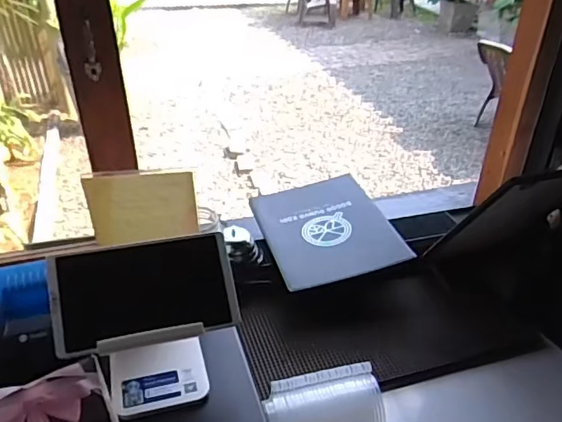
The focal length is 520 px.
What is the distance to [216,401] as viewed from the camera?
0.640 metres

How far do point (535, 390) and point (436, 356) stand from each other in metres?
0.169

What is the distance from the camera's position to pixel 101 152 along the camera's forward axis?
0.829m

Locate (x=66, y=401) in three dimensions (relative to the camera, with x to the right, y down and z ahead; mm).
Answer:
(-233, 208, 553)

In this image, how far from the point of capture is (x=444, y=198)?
1.248 m

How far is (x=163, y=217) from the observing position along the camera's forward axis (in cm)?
75.1

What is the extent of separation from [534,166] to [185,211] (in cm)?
66.4

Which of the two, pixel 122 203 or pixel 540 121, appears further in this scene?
pixel 540 121

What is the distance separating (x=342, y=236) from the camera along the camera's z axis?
96.5 cm

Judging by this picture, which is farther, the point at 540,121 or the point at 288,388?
the point at 540,121

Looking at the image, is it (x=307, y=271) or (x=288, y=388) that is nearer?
(x=288, y=388)

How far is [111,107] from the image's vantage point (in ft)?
2.656

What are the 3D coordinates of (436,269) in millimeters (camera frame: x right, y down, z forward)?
(277, 108, 912)

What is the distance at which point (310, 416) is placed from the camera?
62.1 cm

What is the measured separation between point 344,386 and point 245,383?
13.2 centimetres

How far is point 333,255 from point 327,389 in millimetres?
302

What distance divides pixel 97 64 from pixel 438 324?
0.694 meters

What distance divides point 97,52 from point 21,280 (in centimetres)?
33.6

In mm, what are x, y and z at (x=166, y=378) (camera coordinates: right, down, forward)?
(-148, 219, 659)

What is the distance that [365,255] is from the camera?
916mm

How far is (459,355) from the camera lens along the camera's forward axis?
891 mm
